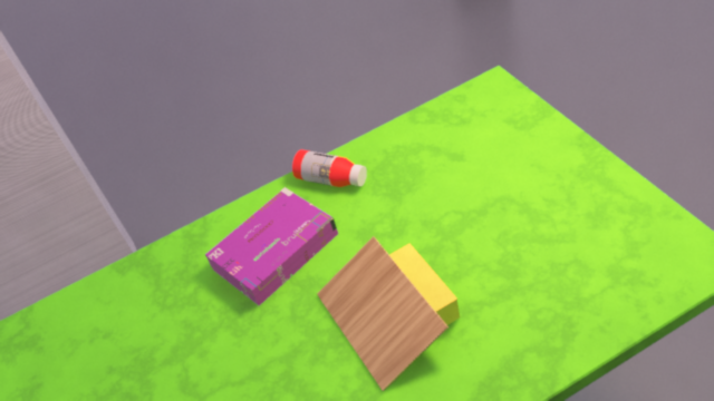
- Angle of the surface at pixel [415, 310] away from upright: 64 degrees
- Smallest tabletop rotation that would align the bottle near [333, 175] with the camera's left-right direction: 24 degrees
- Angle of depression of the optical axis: 46 degrees
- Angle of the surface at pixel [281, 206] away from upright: 90 degrees
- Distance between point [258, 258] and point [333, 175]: 7 inches
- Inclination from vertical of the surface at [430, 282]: 90 degrees
